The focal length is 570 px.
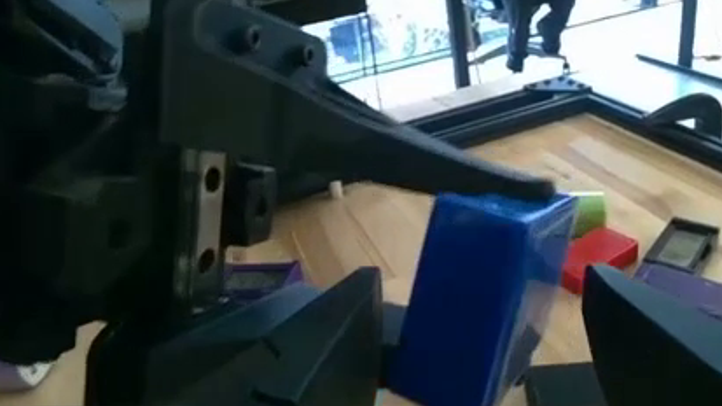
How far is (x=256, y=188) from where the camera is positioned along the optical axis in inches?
6.40

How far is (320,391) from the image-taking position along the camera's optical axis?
68 millimetres

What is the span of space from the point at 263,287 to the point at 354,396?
1.173ft

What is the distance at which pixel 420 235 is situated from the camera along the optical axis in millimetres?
476

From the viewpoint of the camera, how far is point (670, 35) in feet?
11.60

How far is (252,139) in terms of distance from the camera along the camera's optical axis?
0.12 metres

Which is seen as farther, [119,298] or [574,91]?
[574,91]

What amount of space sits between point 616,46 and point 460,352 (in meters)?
3.98

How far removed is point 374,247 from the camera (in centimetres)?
47.4

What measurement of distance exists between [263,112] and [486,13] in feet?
11.27

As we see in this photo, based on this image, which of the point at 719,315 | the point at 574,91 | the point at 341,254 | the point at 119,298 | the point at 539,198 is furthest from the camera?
the point at 574,91

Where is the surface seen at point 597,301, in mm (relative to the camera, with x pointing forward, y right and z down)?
(94, 41, 17)

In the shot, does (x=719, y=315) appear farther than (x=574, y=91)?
No

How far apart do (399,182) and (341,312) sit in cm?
4.1

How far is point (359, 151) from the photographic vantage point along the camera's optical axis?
0.12m

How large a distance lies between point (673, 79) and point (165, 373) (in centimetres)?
342.3

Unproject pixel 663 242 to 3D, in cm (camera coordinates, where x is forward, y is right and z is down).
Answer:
(38.0, 21.6, 2.9)

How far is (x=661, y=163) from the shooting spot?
19.80 inches

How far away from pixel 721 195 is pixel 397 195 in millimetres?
286

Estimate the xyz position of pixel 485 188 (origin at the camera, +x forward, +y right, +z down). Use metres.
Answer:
(0.113, 0.025, -0.003)

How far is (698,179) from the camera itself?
466 mm

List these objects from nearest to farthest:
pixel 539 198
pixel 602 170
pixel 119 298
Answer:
pixel 539 198, pixel 119 298, pixel 602 170
